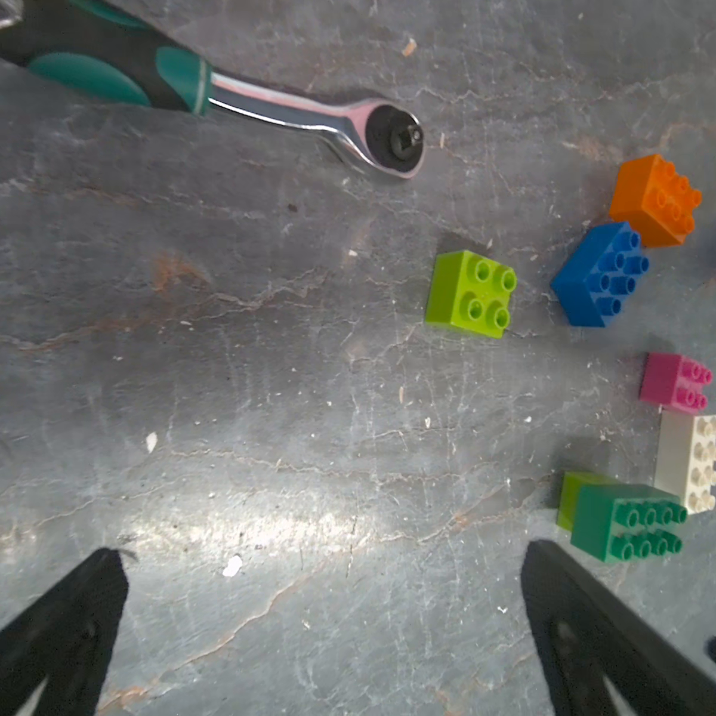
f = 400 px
The orange brick seen at <656, 200> vs. the blue brick seen at <593, 284> — which is nearer the gripper? Tell me briefly.
Answer:
It's the blue brick that's closer.
What forward advance puts the fingertips level with the lime brick seen at <474, 284>? Tell me briefly.
Answer:
Estimated 109 millimeters.
Left or right: where is the lime brick seen at <474, 284> relative to the jaws? Tell me briefly.
Answer:
Right.
